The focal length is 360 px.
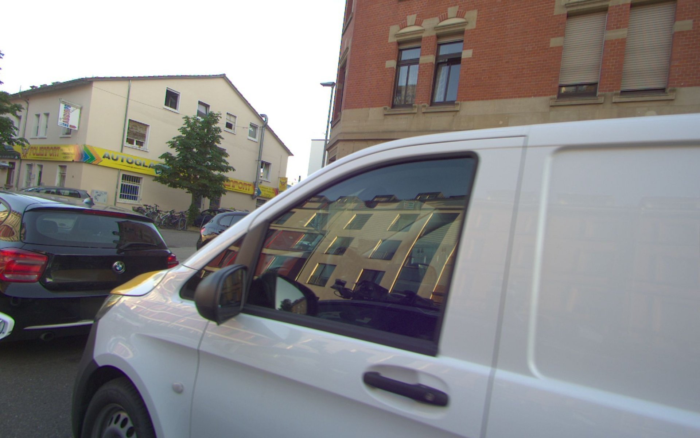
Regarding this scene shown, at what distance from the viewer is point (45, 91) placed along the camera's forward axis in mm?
24560

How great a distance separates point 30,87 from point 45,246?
104 ft

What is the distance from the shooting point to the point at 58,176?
23.6 metres

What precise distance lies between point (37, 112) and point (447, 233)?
34627 millimetres

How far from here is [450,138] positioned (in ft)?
3.93

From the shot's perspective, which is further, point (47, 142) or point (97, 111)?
point (47, 142)

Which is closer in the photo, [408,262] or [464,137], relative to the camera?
[464,137]

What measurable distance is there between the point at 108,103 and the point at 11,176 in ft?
43.9

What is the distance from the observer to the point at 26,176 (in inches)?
1041

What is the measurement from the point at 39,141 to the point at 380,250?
106ft

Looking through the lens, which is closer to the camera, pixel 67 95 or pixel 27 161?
pixel 67 95

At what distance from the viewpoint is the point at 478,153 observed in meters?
1.08

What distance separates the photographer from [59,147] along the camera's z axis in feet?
76.5

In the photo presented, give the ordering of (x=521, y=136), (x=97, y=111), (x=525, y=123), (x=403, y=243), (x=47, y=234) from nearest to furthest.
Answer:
(x=525, y=123) < (x=521, y=136) < (x=403, y=243) < (x=47, y=234) < (x=97, y=111)

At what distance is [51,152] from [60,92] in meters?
3.93

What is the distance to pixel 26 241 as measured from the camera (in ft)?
9.72

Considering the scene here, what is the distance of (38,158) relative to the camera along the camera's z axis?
24.8 meters

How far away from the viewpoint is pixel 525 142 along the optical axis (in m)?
1.18

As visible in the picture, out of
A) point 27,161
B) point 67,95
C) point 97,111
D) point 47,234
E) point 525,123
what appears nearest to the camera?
point 525,123

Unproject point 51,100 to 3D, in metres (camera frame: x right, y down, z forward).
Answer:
(-20.59, -8.45, 24.71)

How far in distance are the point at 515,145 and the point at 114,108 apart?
90.6 feet

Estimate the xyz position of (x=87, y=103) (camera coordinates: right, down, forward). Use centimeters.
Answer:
(-1602, -734, 2184)

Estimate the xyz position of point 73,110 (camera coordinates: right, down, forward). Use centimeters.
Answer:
(-1691, -692, 2185)
